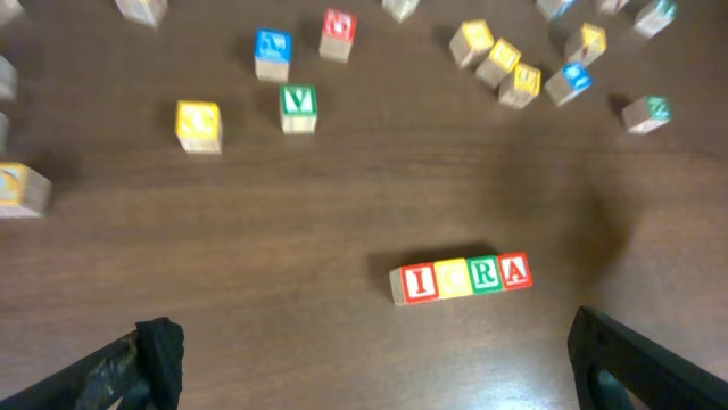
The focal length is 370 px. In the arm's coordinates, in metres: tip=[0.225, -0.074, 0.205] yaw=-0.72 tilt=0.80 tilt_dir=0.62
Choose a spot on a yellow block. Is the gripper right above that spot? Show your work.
Yellow block: at (451, 269)
Going straight down, the gripper lands at: (300, 328)
Error right in the image ≈ 0.121 m
Error up in the image ≈ 0.049 m
Image right, in the arm's axes = (cos(yaw), sin(yaw)) = (cos(-0.72), sin(-0.72)) = (0.752, -0.659)
Image up, in the arm's axes = (-sin(yaw), cos(yaw)) = (0.659, 0.752)
Move = error right × image right + error up × image up = 0.121 × (0.752, -0.659) + 0.049 × (0.659, 0.752) = (0.123, -0.043) m
New position = tip + move = (0.225, -0.074) + (0.123, -0.043) = (0.348, -0.117) m
Distance to move = √(0.123² + (-0.043)²) = 0.130 m
Lined up (within 0.02 m)? 0.130 ≥ 0.02, so no
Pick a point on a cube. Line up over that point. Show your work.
Cube: at (24, 183)
Going straight down, the gripper lands at: (300, 328)
Error right in the image ≈ -0.200 m
Error up in the image ≈ 0.095 m
Image right, in the arm's axes = (cos(yaw), sin(yaw)) = (cos(-0.72), sin(-0.72)) = (0.752, -0.659)
Image up, in the arm's axes = (-sin(yaw), cos(yaw)) = (0.659, 0.752)
Move = error right × image right + error up × image up = -0.200 × (0.752, -0.659) + 0.095 × (0.659, 0.752) = (-0.088, 0.203) m
New position = tip + move = (0.225, -0.074) + (-0.088, 0.203) = (0.137, 0.129) m
Distance to move = √((-0.088)² + 0.203²) = 0.221 m
Lined up to begin with (within 0.02 m)? 0.221 ≥ 0.02, so no
